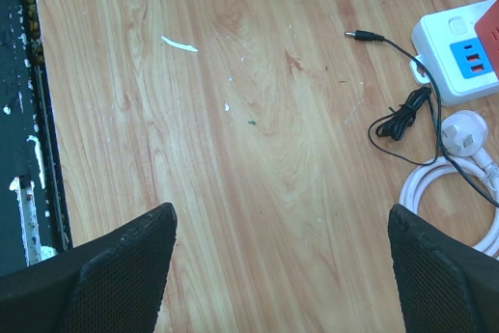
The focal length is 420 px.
If the screen darkens row by row starting at the top, which of the long white power strip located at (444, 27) or the round plug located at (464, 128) goes dark first? Format: JSON
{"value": "the long white power strip"}
Scrolling through this picture from its upper end, which of the long white power strip or the round plug do you come across first? Format: JSON
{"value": "the long white power strip"}
If the round plug were pushed a little toward the right edge of the frame, would it get farther from the centre? Format: JSON
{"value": "yes"}
